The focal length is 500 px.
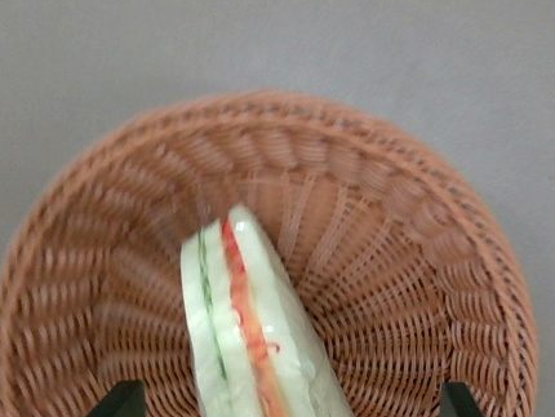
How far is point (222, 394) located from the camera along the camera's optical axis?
22.1 centimetres

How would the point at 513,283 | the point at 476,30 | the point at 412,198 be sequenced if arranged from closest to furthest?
the point at 513,283
the point at 412,198
the point at 476,30

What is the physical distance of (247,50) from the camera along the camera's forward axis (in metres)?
0.309

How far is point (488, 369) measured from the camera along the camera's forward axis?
0.266m

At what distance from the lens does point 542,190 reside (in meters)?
0.295

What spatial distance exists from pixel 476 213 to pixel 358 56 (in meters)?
0.122

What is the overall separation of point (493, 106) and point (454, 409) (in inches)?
8.85

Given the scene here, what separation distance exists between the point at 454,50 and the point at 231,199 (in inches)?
6.34

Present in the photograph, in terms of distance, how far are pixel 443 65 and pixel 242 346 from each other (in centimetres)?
20.1

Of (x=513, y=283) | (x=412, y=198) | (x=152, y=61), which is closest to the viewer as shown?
(x=513, y=283)

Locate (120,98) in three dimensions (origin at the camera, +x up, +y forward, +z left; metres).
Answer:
(0.066, 0.319, 0.094)

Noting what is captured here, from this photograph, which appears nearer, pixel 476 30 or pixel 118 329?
pixel 476 30

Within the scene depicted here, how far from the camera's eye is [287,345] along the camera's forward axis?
0.223 m

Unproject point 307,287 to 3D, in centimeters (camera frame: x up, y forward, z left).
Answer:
(-4.7, 29.9, -1.9)

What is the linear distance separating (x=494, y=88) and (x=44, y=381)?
1.036 feet

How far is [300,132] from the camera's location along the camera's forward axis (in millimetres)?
258

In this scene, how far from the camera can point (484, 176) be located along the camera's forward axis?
0.298m

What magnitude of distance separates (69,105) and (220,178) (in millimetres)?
106

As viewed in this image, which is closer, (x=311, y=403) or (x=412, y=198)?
(x=311, y=403)

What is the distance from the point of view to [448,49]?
296mm

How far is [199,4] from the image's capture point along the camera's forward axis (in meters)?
0.310

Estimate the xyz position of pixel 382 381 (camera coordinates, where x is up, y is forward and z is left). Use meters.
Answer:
(-0.107, 0.300, -0.065)

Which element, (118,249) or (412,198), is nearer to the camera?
(412,198)
